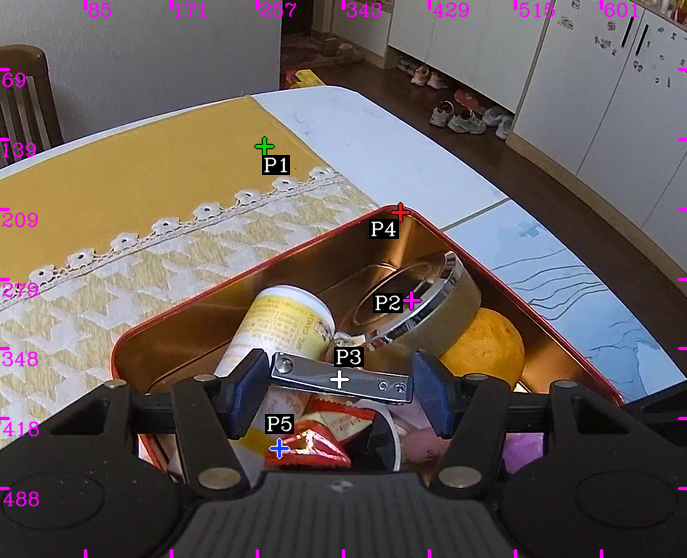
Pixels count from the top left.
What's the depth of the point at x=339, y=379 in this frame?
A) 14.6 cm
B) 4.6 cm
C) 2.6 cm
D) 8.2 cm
A) 14.6 cm
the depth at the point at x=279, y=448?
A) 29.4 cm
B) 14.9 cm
B) 14.9 cm
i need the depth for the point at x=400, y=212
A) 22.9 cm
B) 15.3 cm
A) 22.9 cm
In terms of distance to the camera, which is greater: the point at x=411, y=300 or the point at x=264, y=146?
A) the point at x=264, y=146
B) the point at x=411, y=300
A) the point at x=264, y=146
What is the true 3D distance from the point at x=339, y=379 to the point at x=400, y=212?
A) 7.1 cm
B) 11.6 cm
B) 11.6 cm
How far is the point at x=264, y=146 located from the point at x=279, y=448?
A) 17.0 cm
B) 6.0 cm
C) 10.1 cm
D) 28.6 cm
D) 28.6 cm
